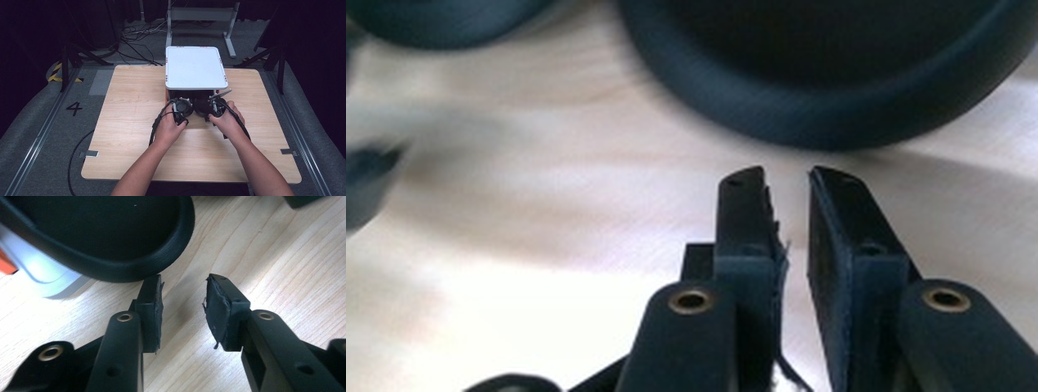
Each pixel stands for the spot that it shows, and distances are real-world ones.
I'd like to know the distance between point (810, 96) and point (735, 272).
3.7 centimetres.

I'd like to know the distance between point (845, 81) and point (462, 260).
11.4 centimetres.

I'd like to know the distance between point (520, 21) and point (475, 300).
7.6 centimetres.

